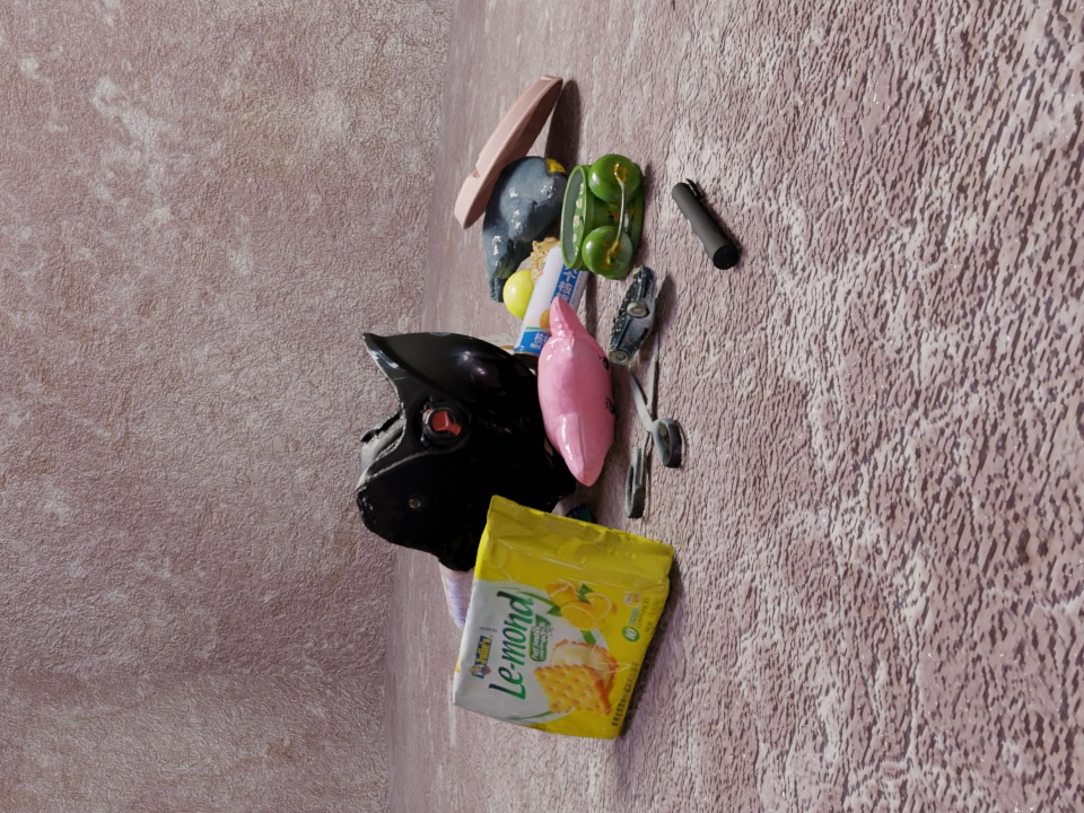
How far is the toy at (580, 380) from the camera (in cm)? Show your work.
Edge pixels: (567, 302), (584, 486)
Actual size across the view ≈ 18.0 cm
Apparent size = sqrt((584 - 567)^2 + (486 - 302)^2) = 185 px
Focal length ≈ 1040 px
Depth = focal length * actual size / apparent size = 1040 * 18.0 / 185 = 101.2 cm
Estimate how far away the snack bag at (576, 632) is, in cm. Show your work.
Edge pixels: (580, 520), (523, 727)
Actual size across the view ≈ 18.6 cm
Apparent size = sqrt((580 - 523)^2 + (727 - 520)^2) = 215 px
Depth = focal length * actual size / apparent size = 1040 * 18.6 / 215 = 90.0 cm
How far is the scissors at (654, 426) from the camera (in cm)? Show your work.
Edge pixels: (656, 337), (630, 518)
Actual size across the view ≈ 16.1 cm
Apparent size = sqrt((656 - 630)^2 + (518 - 337)^2) = 183 px
Depth = focal length * actual size / apparent size = 1040 * 16.1 / 183 = 91.5 cm
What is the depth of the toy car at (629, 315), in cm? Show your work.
Edge pixels: (654, 271), (615, 364)
Actual size across the view ≈ 8.9 cm
Apparent size = sqrt((654 - 615)^2 + (364 - 271)^2) = 101 px
Depth = focal length * actual size / apparent size = 1040 * 8.9 / 101 = 91.6 cm
